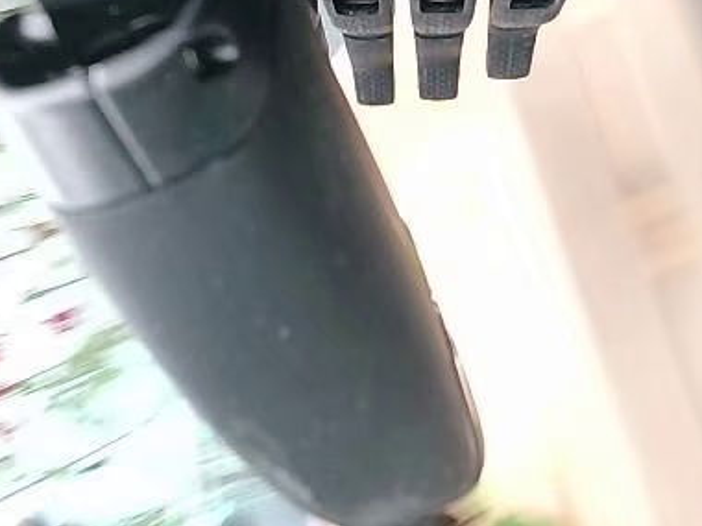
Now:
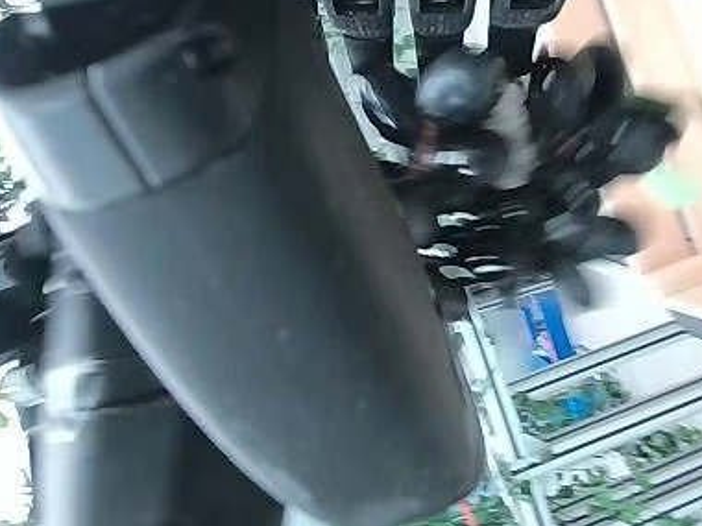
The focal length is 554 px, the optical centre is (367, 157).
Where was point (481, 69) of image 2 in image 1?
moved
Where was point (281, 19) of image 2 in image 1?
on the gripper
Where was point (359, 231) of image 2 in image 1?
on the gripper
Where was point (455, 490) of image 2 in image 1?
on the gripper
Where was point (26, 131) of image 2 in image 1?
on the gripper
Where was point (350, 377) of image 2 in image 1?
on the gripper
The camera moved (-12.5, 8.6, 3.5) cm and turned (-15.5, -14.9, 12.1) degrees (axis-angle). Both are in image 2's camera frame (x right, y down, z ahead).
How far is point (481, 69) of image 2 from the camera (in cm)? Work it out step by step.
In image 1: it moved, so can't triangulate
Estimated depth ≈ 14.9 cm
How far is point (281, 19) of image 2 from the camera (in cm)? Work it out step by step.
In image 1: it moves with the camera, so can't triangulate
Estimated depth ≈ 6.2 cm
